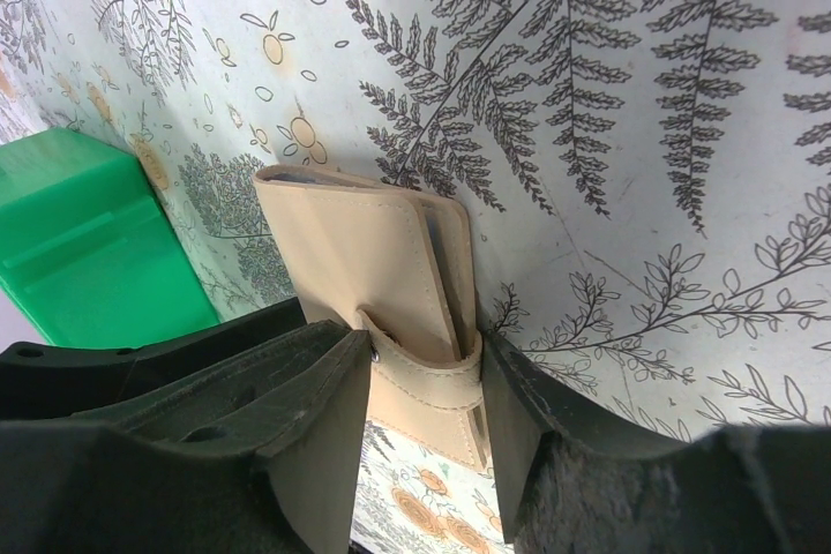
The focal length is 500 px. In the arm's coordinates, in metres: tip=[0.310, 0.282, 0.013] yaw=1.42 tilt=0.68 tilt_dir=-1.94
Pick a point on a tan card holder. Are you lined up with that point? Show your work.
Tan card holder: at (372, 237)
Where the gripper would land if lowered straight down: (426, 343)
Error right in the picture ≈ -0.015 m
Error up in the picture ≈ 0.034 m
Picture right, in the arm's axes = (cos(yaw), sin(yaw)) = (cos(1.42), sin(1.42)) = (0.150, 0.989)
Picture up, in the arm's axes = (-sin(yaw), cos(yaw)) = (-0.989, 0.150)
Move = error right · picture right + error up · picture up = -0.015 · (0.150, 0.989) + 0.034 · (-0.989, 0.150) = (-0.036, -0.010) m
New position = tip + move = (0.310, 0.282) + (-0.036, -0.010) = (0.274, 0.272) m
Length of the move = √((-0.036)² + (-0.010)²) = 0.037 m
Lined up (within 0.02 m)? 0.037 ≥ 0.02, so no
